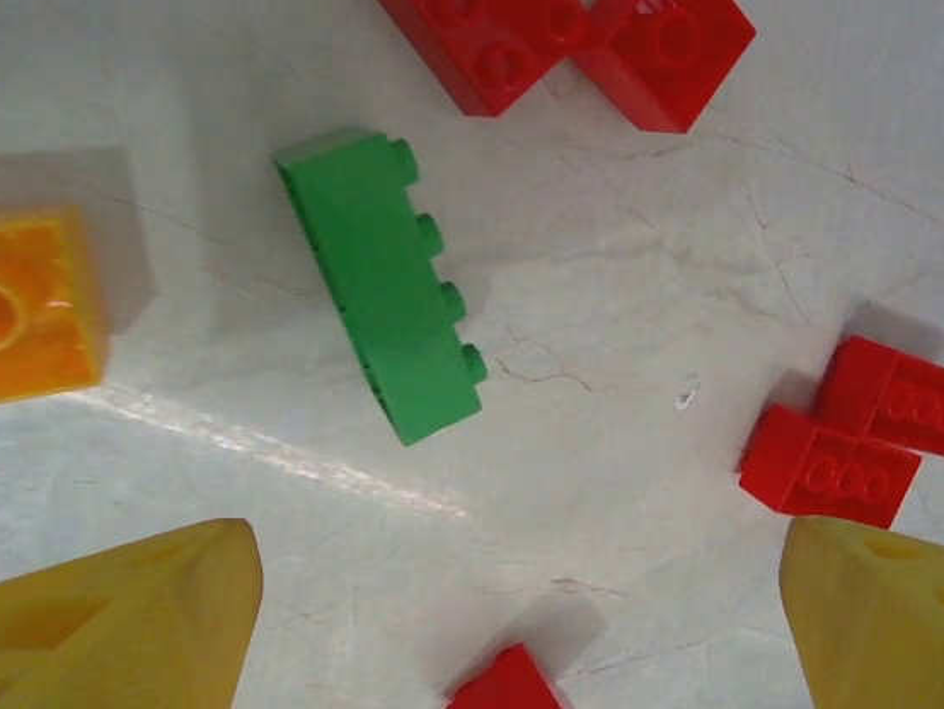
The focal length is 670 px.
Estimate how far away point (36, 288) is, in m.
0.116
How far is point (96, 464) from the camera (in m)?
0.147
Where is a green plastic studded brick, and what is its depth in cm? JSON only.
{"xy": [346, 179], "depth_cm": 12.4}
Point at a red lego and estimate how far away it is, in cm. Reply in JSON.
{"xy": [672, 34], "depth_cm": 15.4}
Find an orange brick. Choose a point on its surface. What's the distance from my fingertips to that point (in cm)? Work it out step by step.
Where the fingertips would meet: pixel (519, 555), depth ≈ 9.3 cm
Orange brick: pixel (40, 307), depth ≈ 11.7 cm
Ahead = object depth − fingertip depth = 11.7 − 9.3 = 2.4 cm
Right of the fingertips ≈ -8.4 cm
Down from the fingertips ≈ -3.4 cm
Distance = √(ahead² + right² + down²) = √(2.4² + (-8.4)² + (-3.4)²) = 9.4 cm
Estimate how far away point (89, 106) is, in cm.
12.9
